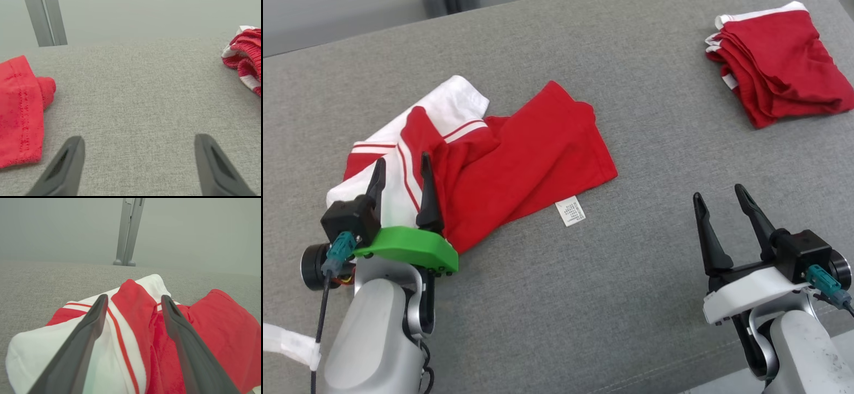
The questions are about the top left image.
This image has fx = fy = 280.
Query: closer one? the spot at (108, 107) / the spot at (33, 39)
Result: the spot at (108, 107)
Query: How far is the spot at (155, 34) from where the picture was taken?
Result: 28.3 in
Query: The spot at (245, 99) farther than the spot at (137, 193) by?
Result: 3.1 in
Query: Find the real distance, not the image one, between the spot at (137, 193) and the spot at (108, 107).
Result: 3.9 in
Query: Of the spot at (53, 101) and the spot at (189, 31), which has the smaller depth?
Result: the spot at (53, 101)
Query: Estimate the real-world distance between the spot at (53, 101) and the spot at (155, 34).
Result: 19.5 in
